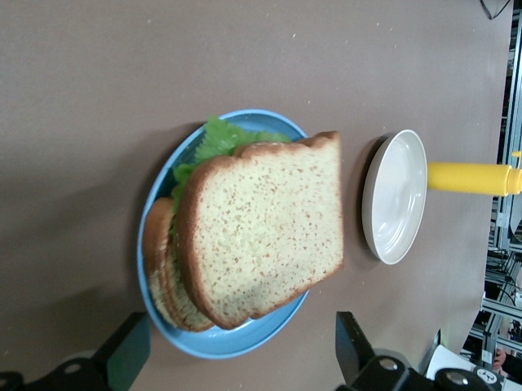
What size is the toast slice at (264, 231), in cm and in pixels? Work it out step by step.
Physical size ≈ 11.5 cm
Opposite edges: (251, 145), (276, 308)
Size in the image = √((276 − 251)² + (308 − 145)²) = 165 px
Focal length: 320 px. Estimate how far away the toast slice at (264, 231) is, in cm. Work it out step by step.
Depth = focal length × physical size ÷ size in the image = 320 × 11.5 ÷ 165 = 22.3 cm
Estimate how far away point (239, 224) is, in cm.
19.9
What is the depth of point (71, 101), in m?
0.176
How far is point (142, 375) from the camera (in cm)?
22.7
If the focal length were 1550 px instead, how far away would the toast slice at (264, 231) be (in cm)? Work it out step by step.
Depth = focal length × physical size ÷ size in the image = 1550 × 11.5 ÷ 165 = 108.0 cm
